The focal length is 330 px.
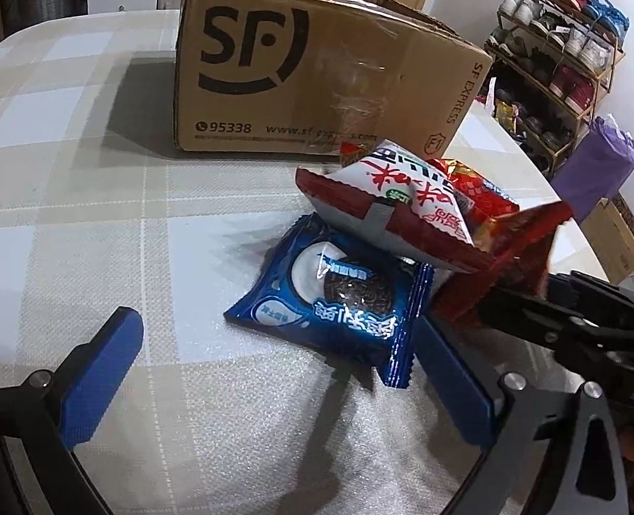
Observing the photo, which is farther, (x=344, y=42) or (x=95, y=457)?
(x=344, y=42)

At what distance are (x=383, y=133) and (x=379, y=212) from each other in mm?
128

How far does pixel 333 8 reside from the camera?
15.1cm

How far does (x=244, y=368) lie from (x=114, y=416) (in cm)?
7.1

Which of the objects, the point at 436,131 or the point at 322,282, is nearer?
the point at 322,282

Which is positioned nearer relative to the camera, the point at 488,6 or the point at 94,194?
the point at 94,194

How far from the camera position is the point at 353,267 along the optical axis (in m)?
0.171

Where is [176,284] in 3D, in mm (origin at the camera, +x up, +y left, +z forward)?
(-17, 77, 167)

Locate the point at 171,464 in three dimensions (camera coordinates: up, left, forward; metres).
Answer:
(-0.099, 0.063, 0.118)

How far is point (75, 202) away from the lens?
0.556 ft

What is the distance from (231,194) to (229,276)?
0.212 feet

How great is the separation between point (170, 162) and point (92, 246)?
0.088 m

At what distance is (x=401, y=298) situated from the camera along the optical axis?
0.170 m

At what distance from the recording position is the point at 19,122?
184 millimetres

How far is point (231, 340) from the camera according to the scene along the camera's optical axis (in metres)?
0.162

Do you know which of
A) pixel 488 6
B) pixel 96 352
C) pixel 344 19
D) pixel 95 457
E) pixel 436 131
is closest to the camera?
pixel 96 352

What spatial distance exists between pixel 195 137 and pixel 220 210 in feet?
0.188

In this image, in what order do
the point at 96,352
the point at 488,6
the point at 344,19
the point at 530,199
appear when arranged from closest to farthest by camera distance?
1. the point at 96,352
2. the point at 344,19
3. the point at 530,199
4. the point at 488,6

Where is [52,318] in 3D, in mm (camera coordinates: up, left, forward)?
(-39, 139, 130)

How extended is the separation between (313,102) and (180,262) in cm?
13.9

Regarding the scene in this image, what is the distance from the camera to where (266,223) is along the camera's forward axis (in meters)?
0.210

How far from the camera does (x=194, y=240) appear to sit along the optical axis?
0.187m

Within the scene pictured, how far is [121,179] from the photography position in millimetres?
192
